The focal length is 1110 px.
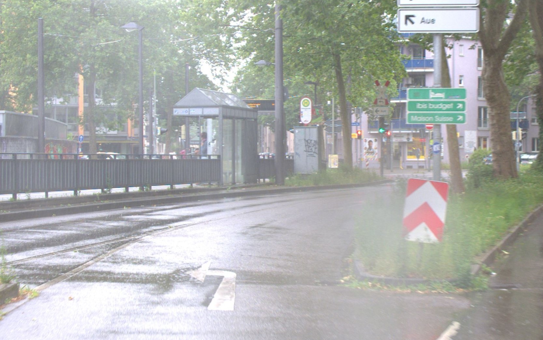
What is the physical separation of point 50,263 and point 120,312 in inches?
184

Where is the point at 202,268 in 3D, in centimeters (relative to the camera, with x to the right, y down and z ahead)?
(-93, 132, 1501)

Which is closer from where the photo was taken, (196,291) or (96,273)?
(196,291)

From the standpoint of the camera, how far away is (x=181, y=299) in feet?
39.0

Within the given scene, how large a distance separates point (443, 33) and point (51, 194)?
12.3m

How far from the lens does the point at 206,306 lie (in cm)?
1122

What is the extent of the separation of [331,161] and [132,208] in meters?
14.3

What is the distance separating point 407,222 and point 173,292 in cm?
296

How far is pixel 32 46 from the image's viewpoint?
66447 millimetres

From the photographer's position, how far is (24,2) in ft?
207

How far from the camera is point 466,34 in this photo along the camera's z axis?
61.3 feet

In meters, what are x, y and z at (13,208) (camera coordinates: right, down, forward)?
(-5.27, 0.78, 22.73)

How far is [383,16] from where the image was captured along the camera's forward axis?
18.8m

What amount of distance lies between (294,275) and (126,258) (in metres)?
3.13

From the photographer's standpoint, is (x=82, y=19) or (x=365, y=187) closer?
(x=365, y=187)

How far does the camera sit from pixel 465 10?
1870cm

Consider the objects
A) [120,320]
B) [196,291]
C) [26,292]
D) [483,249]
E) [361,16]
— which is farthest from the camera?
[361,16]

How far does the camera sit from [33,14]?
2479 inches

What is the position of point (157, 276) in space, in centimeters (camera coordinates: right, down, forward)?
(-139, 130, 1364)

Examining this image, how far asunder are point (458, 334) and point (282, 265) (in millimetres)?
2274

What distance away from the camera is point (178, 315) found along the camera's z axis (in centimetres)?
1067

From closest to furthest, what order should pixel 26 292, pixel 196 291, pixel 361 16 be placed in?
pixel 26 292 → pixel 196 291 → pixel 361 16

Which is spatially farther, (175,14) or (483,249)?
(175,14)
